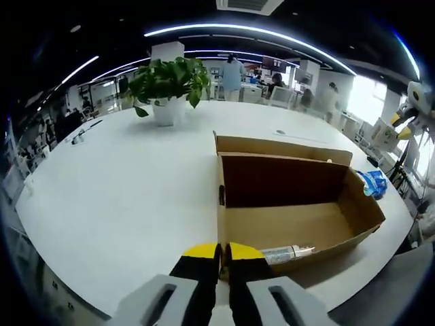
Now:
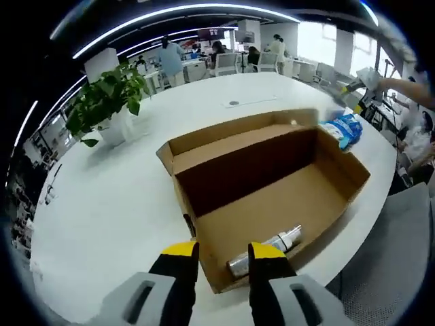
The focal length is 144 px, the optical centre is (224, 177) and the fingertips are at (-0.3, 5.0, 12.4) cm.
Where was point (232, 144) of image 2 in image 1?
[275, 155]
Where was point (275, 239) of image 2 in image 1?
[287, 249]
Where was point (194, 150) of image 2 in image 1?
[238, 152]
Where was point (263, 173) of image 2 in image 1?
[292, 192]
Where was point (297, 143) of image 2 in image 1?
[328, 175]
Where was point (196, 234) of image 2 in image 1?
[225, 211]
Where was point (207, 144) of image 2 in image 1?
[249, 153]
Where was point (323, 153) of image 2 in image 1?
[348, 193]
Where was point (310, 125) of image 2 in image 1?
[343, 164]
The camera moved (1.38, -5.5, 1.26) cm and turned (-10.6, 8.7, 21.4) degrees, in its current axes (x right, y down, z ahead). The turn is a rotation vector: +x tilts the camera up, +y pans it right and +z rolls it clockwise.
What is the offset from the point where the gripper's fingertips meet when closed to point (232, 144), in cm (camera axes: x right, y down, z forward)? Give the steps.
In image 1: (275, 155)
Lens distortion: small
With the camera's turn undone = (275, 155) rotated by (10.6, -8.7, -21.4) degrees = (237, 115)
Disparity in y = 115 - 144 = -29 px
Pixels from centre = 115 - 177 = -62 px
Depth = (focal length * move down - pixels from centre * move ahead) / disparity = (144 * (-5.5) - (-62) * 1.26) / (-29) = (-792 - (-78.12)) / (-29) = -713.88 / (-29) = 24.6 cm
Right of the camera ~ 1.5 cm
Down from the camera ~ -5.8 cm
Offset = (right, down, depth) - fingertips = (1.5, -5.8, 24.6) - (-0.3, 5.0, 12.4) = (1.8, -10.8, 12.2) cm
Would the fingertips close on that exact spot? no
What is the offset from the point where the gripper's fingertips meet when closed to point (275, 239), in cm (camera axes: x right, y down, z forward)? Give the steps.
In image 1: (287, 249)
Lens distortion: large, but it mostly cancels out here
With the camera's turn undone = (287, 249) rotated by (10.6, -8.7, -21.4) degrees = (275, 195)
Disparity in y = 195 - 239 = -44 px
Pixels from centre = 195 - 177 = 18 px
Depth = (focal length * move down - pixels from centre * move ahead) / disparity = (144 * (-5.5) - 18 * 1.26) / (-44) = (-792 - 22.68) / (-44) = -814.68 / (-44) = 18.5 cm
Right of the camera ~ 7.4 cm
Down from the camera ~ 9.1 cm
Offset = (right, down, depth) - fingertips = (7.4, 9.1, 18.5) - (-0.3, 5.0, 12.4) = (7.7, 4.1, 6.1) cm
Would the fingertips close on that exact spot? no
